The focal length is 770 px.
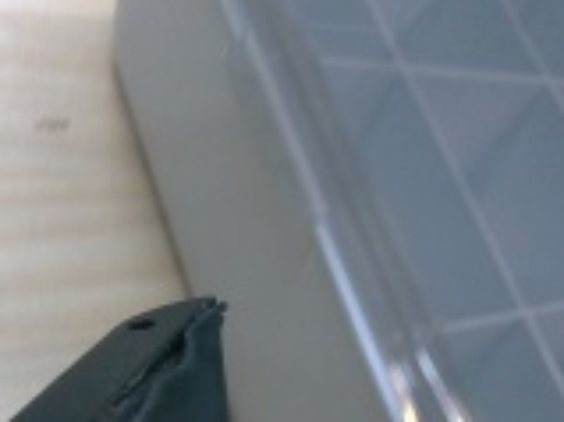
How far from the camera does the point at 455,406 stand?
12.6 cm

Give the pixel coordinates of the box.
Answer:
[562, 211]

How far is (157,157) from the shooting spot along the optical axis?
22.2 cm

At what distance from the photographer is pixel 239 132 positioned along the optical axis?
0.174 metres

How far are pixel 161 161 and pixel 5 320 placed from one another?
0.056 meters

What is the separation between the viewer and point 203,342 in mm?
91

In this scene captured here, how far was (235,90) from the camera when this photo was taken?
17.0 cm

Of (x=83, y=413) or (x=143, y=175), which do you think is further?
(x=143, y=175)

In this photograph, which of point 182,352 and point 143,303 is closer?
point 182,352

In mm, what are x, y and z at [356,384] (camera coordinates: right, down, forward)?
(14, 32, 143)

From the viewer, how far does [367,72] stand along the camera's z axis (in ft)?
0.689

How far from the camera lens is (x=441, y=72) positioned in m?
0.224

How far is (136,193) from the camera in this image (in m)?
0.232

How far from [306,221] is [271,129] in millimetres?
20

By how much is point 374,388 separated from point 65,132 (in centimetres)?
13.8

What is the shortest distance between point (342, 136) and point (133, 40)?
9.5 centimetres

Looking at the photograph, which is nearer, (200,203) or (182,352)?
(182,352)

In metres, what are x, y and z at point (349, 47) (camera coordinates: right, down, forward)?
(0.019, -0.043, 0.212)
